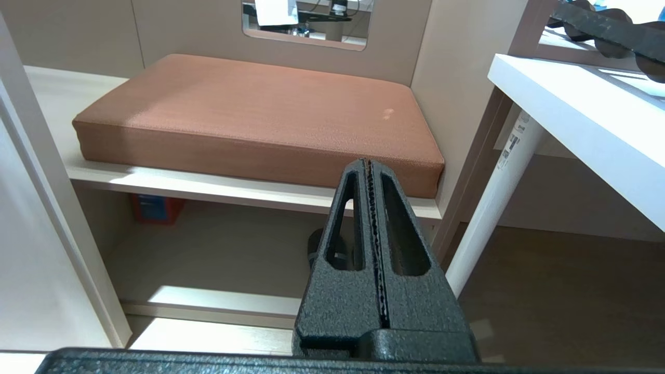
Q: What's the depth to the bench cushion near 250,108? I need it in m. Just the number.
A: 0.696
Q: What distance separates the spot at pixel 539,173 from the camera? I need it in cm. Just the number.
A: 119.1
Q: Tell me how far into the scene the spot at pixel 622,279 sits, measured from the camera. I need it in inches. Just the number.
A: 45.4
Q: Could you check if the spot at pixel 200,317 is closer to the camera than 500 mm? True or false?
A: false
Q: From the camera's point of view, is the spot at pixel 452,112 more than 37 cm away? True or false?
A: true
